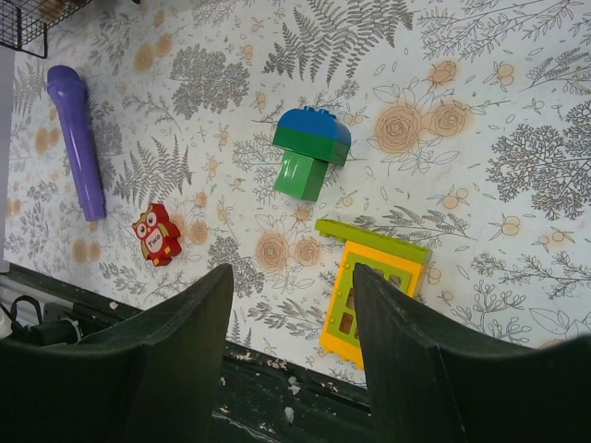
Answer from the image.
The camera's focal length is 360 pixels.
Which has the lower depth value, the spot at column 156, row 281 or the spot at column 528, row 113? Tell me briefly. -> Should be the spot at column 528, row 113.
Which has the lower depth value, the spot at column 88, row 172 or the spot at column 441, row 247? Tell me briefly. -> Should be the spot at column 441, row 247.
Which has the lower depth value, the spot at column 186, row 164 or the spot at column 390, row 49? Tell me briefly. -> Should be the spot at column 390, row 49.
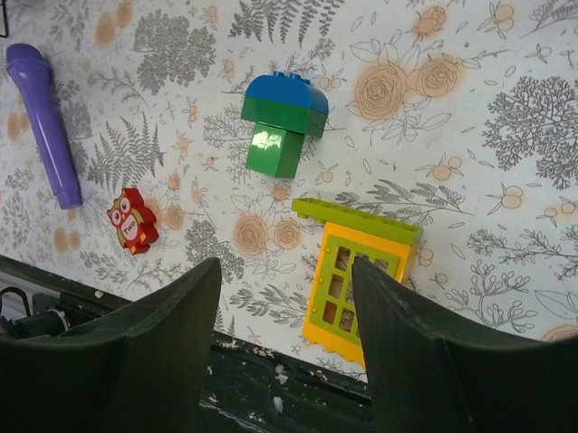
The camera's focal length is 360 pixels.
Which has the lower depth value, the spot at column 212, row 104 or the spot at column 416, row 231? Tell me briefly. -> Should be the spot at column 416, row 231.
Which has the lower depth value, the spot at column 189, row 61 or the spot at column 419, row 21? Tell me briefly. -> Should be the spot at column 419, row 21.
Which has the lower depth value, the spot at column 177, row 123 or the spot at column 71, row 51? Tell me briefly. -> Should be the spot at column 177, row 123.
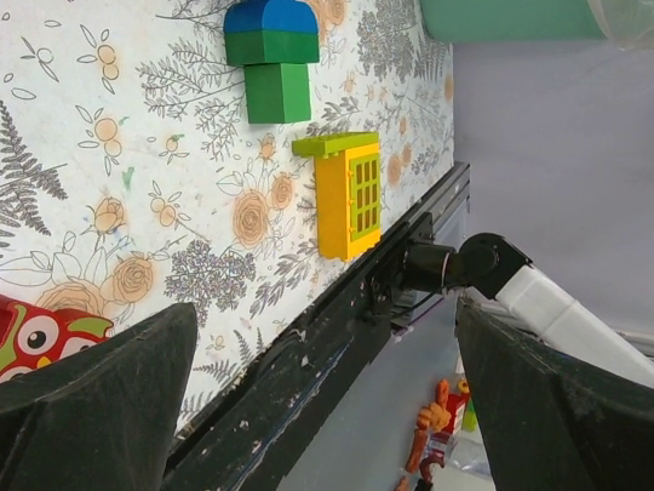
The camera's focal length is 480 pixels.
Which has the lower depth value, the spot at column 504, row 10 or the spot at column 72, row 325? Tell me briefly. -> Should be the spot at column 72, row 325.
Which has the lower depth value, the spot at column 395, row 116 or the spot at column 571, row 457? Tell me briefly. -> Should be the spot at column 571, row 457.
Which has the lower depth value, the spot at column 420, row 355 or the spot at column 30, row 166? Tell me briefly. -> Should be the spot at column 30, row 166.
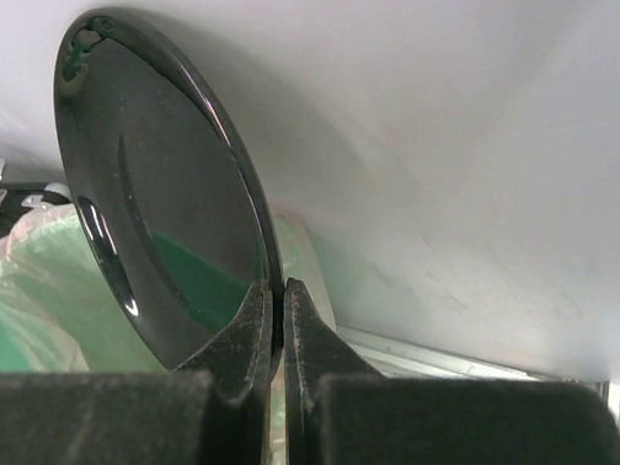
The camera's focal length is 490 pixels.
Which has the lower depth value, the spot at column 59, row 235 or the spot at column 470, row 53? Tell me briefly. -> Should be the spot at column 470, row 53.
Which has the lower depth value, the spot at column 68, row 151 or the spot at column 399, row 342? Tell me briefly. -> Should be the spot at column 68, row 151.
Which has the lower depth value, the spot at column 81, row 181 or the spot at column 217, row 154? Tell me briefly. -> Should be the spot at column 217, row 154.
